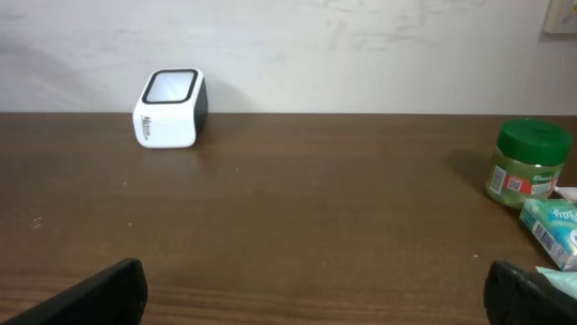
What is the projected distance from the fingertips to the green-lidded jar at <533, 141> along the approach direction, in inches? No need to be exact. I'd say 10 inches.
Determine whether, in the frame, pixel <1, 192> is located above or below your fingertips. In the frame, pixel <1, 192> is above the fingertips.
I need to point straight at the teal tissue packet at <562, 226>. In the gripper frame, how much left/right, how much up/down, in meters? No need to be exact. It's 0.22 meters to the right and 0.12 meters down in the gripper's frame.
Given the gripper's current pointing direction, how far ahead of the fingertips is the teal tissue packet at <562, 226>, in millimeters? About 182 millimeters, forward only.
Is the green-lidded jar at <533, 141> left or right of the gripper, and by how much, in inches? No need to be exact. Maybe 9 inches to the right.
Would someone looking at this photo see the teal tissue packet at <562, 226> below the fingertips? No.
